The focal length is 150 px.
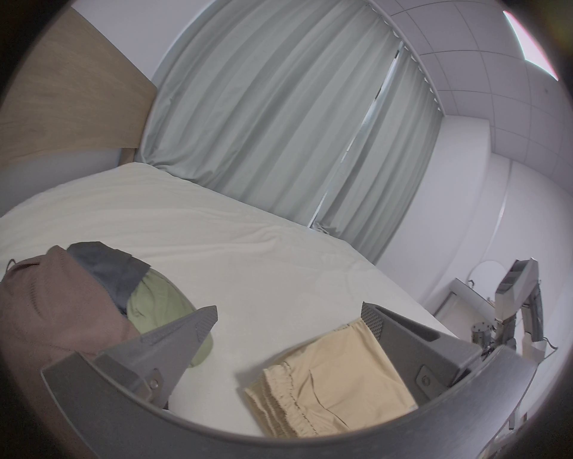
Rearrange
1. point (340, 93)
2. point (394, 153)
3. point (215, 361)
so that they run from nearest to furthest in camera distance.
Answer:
point (215, 361), point (340, 93), point (394, 153)

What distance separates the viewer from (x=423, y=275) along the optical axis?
5.118 ft

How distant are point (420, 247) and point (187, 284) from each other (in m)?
2.406

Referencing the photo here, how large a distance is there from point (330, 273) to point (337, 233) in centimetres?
102.1

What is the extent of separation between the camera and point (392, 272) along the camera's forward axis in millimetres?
1839

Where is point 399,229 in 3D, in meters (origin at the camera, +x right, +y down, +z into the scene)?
(1.583, -0.001, 1.868)

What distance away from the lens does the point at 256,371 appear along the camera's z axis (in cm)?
17.4

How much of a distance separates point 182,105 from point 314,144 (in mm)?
951

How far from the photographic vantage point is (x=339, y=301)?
17.92 inches

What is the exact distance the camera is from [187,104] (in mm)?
681

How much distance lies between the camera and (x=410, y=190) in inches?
66.12

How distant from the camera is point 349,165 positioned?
1.256 metres

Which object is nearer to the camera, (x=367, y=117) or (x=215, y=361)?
(x=215, y=361)

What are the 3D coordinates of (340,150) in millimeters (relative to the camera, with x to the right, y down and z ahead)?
(453, -662, 1175)

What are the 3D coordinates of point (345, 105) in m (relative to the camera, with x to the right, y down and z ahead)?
(0.485, -1.010, 1.008)

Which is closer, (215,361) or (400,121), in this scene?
(215,361)

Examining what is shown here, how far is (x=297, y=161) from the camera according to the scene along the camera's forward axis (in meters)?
1.109

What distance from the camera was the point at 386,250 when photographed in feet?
6.455

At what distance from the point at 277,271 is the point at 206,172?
32.40 inches

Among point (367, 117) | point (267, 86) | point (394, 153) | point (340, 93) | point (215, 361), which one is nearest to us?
point (215, 361)

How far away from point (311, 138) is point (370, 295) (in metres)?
1.088

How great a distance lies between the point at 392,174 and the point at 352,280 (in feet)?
4.955
